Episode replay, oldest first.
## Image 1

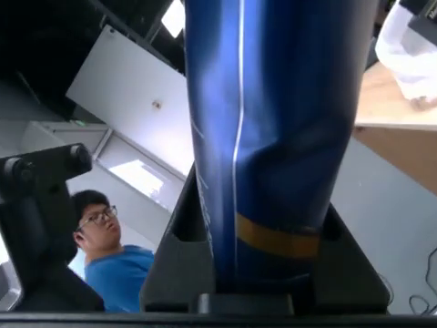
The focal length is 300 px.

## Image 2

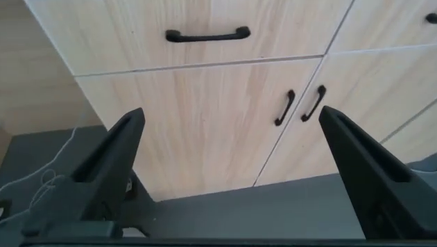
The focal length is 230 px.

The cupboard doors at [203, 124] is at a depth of 22.6 inches.
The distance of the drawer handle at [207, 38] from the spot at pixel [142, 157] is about 18.2 inches.
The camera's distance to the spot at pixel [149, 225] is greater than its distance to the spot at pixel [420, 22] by 23.3 inches.
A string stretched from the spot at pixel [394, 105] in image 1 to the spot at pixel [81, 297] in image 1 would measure 26.4 inches.
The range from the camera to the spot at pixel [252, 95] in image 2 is 19.8 inches.
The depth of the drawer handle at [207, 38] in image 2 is 12.9 inches.
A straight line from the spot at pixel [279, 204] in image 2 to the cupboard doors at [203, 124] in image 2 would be 28.7 inches long.
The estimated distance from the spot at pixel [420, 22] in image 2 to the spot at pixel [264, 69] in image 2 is 12.0 inches.
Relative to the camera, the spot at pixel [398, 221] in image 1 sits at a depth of 75.9 inches.
